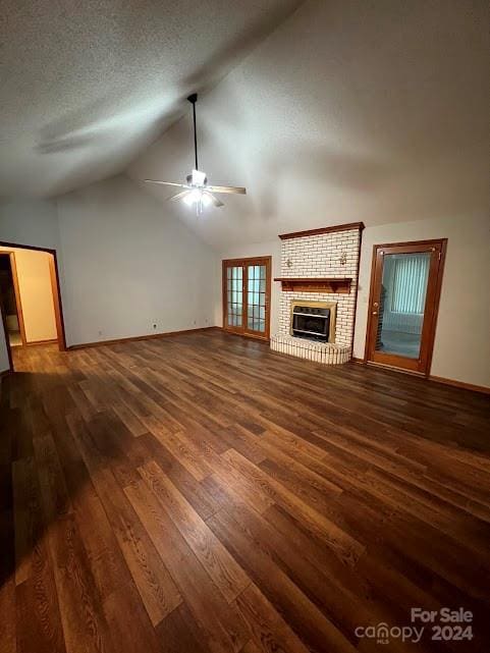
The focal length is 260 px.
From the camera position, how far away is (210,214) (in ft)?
19.4

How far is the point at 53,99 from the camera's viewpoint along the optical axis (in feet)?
5.98

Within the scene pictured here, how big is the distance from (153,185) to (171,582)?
6.58 metres

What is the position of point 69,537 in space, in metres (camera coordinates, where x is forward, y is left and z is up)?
(1.53, 1.03, -1.24)

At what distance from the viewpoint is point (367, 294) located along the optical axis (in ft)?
15.0

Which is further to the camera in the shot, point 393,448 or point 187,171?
point 187,171

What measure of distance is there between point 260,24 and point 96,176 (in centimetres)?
397

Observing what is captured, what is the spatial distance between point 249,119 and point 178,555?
4.29 meters

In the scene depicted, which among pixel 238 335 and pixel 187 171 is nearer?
pixel 187 171

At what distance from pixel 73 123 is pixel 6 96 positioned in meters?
0.77

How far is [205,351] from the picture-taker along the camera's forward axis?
5.48m

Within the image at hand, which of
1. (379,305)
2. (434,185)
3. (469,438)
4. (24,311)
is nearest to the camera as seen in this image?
(469,438)

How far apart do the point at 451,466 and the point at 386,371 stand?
7.77ft

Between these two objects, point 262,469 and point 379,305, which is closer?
point 262,469

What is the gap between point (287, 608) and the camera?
1186 mm

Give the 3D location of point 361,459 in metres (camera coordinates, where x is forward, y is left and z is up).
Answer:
(2.20, -0.99, -1.13)

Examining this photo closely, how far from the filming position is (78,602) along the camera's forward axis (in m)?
1.21

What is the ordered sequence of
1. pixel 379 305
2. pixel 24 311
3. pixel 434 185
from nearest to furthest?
1. pixel 434 185
2. pixel 379 305
3. pixel 24 311

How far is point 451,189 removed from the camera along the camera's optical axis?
3260 millimetres

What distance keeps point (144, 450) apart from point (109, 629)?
125cm

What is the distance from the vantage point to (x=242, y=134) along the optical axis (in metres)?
3.56

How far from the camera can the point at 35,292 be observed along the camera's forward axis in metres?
5.62

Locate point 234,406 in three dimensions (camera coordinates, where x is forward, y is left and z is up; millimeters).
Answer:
(3100, 122, -962)
